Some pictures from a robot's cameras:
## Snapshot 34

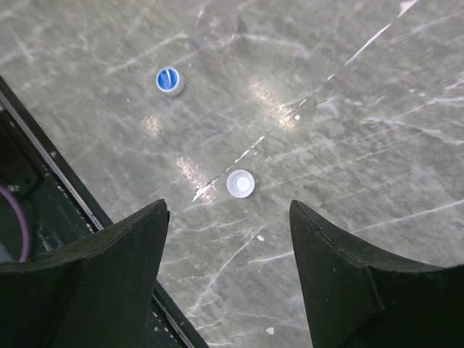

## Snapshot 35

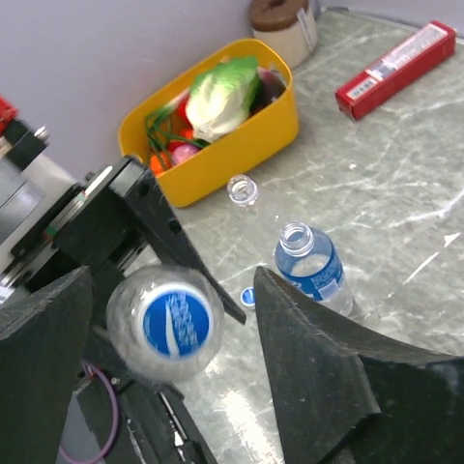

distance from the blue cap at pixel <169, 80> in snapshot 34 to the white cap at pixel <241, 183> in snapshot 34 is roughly 146 millimetres
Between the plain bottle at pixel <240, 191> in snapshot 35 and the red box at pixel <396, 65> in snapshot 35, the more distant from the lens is the red box.
